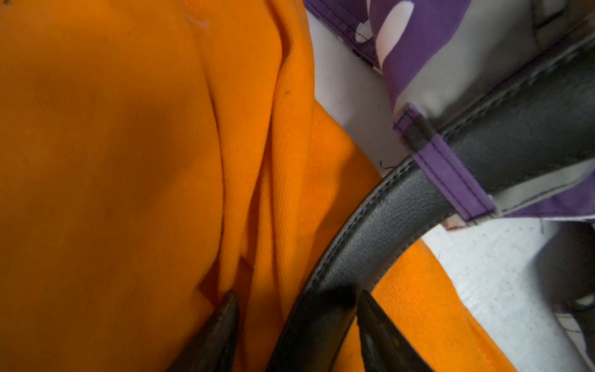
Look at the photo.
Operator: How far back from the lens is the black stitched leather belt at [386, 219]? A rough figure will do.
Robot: approx. 8 centimeters
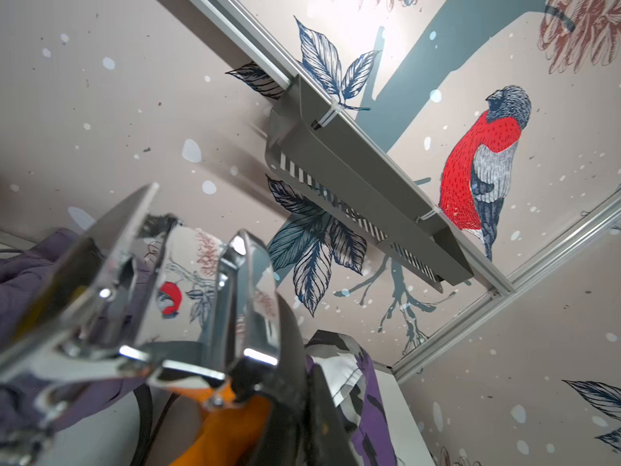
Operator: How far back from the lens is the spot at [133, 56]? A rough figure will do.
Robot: approx. 32 centimeters
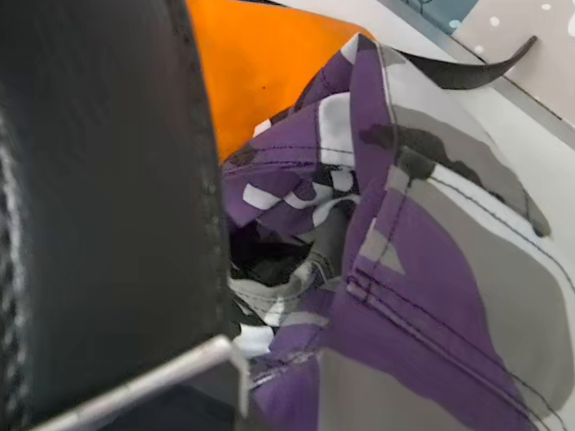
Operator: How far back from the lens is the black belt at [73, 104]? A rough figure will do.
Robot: approx. 6 centimeters
